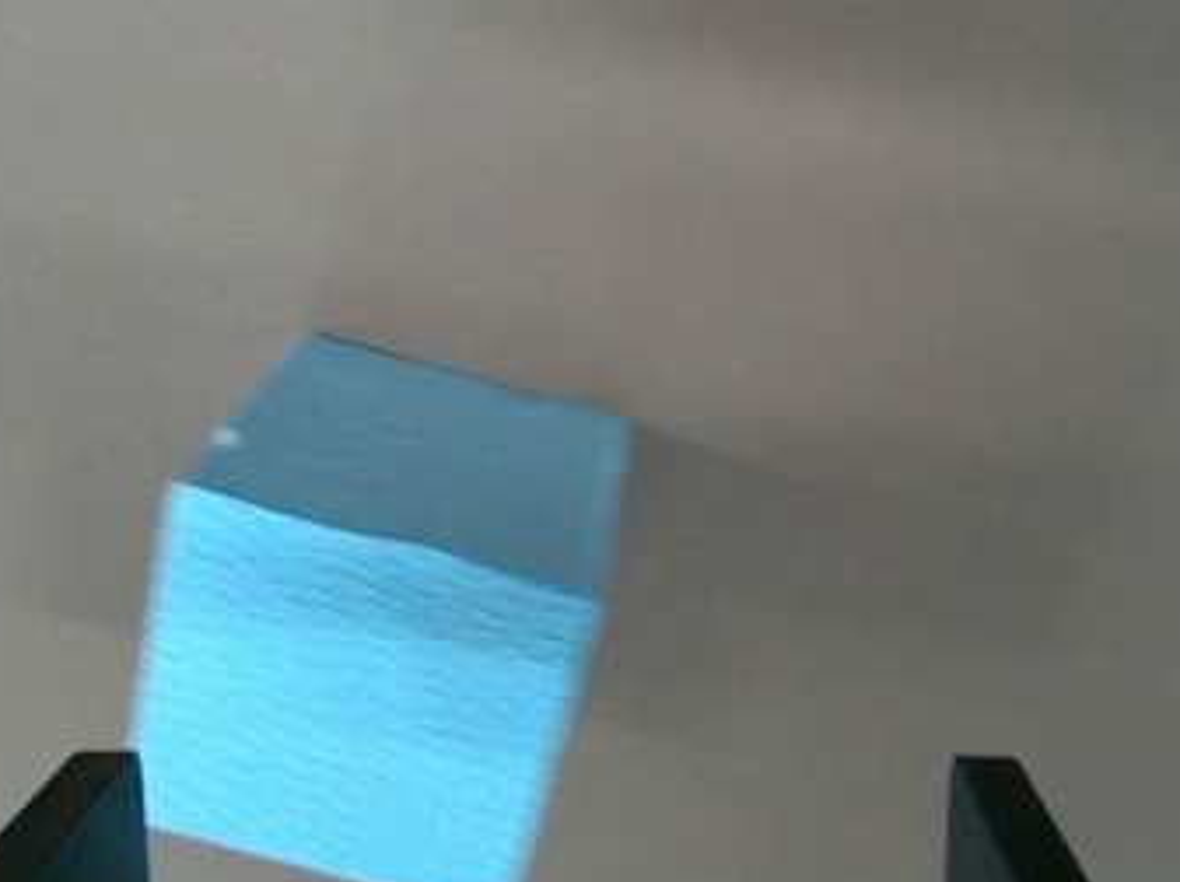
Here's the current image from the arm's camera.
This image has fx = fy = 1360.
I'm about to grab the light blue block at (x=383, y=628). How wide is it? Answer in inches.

2.4 in

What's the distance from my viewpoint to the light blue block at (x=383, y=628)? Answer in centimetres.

18.3 cm

